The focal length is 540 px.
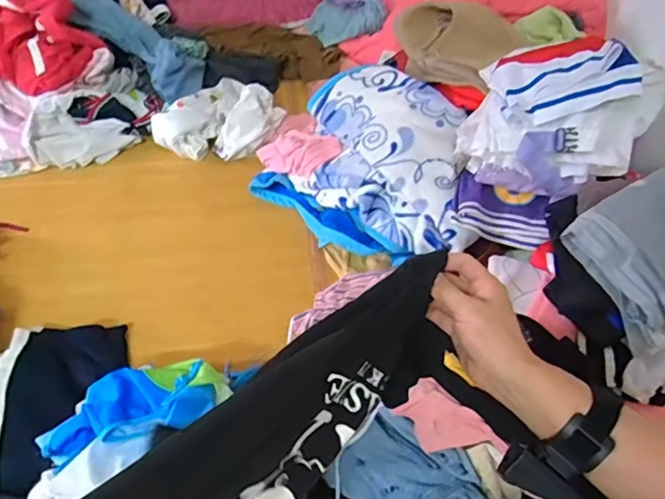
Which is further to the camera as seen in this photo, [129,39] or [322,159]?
[129,39]

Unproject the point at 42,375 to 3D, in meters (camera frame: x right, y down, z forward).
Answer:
(-0.456, 0.200, 0.855)

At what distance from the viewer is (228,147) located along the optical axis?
1235 mm

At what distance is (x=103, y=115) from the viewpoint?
127.9cm

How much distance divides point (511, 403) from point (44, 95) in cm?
121.2

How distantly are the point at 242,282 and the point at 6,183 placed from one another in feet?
1.929

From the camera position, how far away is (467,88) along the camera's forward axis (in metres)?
1.026

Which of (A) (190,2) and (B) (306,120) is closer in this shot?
(B) (306,120)

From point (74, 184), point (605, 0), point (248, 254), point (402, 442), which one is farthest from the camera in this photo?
point (605, 0)

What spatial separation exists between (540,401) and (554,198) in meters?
0.535

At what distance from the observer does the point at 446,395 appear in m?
0.700

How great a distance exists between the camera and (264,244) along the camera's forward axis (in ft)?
3.633

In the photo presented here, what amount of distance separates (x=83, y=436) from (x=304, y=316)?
399 millimetres

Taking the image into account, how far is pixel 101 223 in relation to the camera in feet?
3.692

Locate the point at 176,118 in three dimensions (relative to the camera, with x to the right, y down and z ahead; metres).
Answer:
(-0.353, -0.297, 1.252)

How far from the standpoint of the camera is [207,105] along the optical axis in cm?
130.7

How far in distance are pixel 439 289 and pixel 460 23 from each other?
0.867 meters

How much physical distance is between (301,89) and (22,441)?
105.8cm

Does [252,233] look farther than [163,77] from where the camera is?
No

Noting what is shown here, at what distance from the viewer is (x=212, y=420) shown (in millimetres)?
375

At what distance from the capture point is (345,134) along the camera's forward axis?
112.8cm

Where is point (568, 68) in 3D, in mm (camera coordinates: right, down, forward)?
(369, -282, 850)

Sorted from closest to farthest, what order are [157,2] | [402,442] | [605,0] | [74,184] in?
[402,442]
[74,184]
[605,0]
[157,2]
